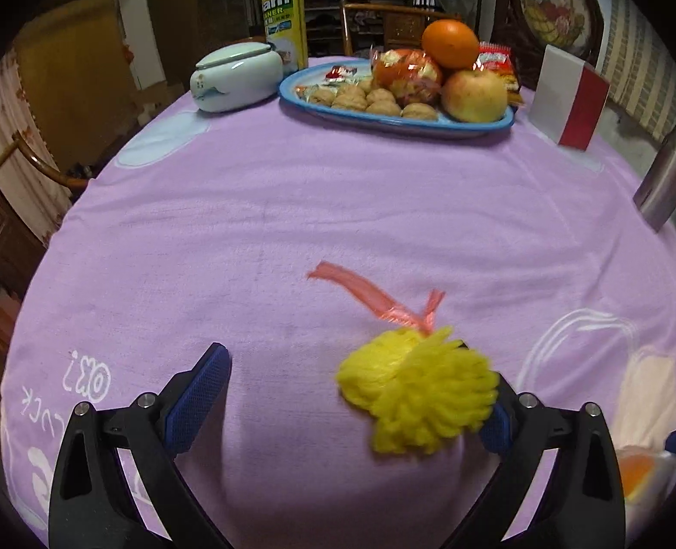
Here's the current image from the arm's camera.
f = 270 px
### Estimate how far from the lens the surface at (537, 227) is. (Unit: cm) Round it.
16 centimeters

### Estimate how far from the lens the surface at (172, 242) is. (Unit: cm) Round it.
16 centimeters

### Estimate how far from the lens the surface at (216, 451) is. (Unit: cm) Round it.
9 centimeters

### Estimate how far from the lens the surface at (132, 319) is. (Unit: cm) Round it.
12 centimeters

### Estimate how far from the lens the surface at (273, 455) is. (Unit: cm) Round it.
9 centimeters

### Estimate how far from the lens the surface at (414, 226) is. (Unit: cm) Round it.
16 centimeters

